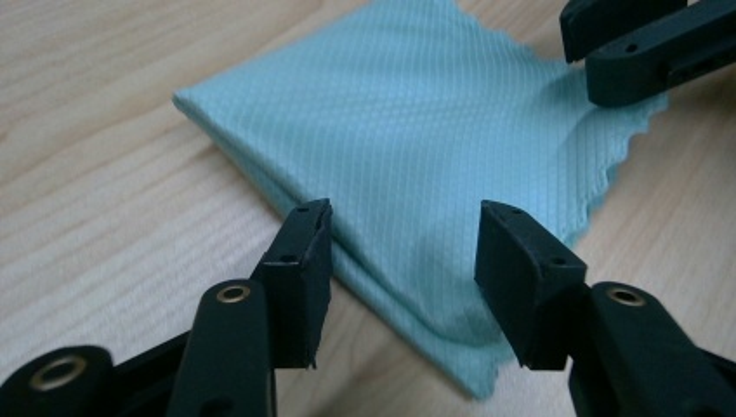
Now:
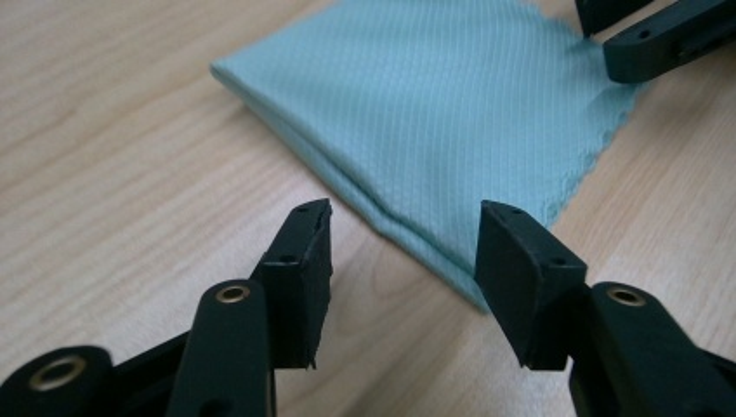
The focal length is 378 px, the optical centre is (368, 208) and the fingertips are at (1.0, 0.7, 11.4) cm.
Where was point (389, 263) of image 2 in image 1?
[369, 339]
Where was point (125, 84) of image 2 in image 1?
[72, 106]
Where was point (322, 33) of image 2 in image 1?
[305, 64]
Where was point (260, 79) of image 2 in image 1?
[232, 116]
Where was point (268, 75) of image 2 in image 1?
[241, 112]
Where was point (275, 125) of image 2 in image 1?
[247, 171]
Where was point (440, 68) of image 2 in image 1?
[434, 108]
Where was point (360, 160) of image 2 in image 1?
[346, 216]
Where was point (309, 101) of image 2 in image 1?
[288, 144]
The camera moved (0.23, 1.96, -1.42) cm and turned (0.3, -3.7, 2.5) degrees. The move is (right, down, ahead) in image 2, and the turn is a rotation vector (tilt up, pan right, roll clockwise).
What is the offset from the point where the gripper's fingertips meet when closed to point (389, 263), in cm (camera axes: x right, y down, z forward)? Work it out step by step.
Match in image 1: (369, 339)
Lens distortion: small
Without the rotation = (369, 339) rotated by (-0.3, 3.7, -2.5) degrees = (399, 341)
Disparity in y = 341 − 263 = 78 px
Pixels from centre = 341 − 208 = 133 px
Depth = (focal length × move down − pixels from centre × move ahead) ÷ disparity = (378 × 1.96 − 133 × (-1.42)) ÷ 78 = (740.88 − (-188.86)) ÷ 78 = 929.74 ÷ 78 = 11.9 cm
Right of the camera = (x − centre x) × depth ÷ focal length = (389 − 368) × 11.9 ÷ 378 = 0.7 cm
Down from the camera = (y − centre y) × depth ÷ focal length = (263 − 208) × 11.9 ÷ 378 = 1.7 cm
Offset = (right, down, depth) − fingertips = (0.7, 1.7, 11.9) − (1.0, 0.7, 11.4) = (-0.3, 1.0, 0.5) cm
Would the fingertips close on that exact spot? maybe
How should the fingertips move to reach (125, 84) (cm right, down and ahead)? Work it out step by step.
Match in image 1: (72, 106)
Lens distortion: small
Without the rotation = (72, 106) rotated by (-0.3, 3.7, -2.5) degrees = (106, 125)
Disparity in y = 125 − 84 = 41 px
Pixels from centre = 125 − 208 = -83 px
Depth = (focal length × move down − pixels from centre × move ahead) ÷ disparity = (378 × 1.96 − (-83) × (-1.42)) ÷ 41 = (740.88 − 117.86) ÷ 41 = 623.02 ÷ 41 = 15.2 cm
Right of the camera ≈ -9.9 cm
Down from the camera ≈ -5.1 cm
Offset = (right, down, depth) − fingertips = (-9.9, -5.1, 15.2) − (1.0, 0.7, 11.4) = (-10.9, -5.8, 3.8) cm
Would the fingertips close on that exact spot? no
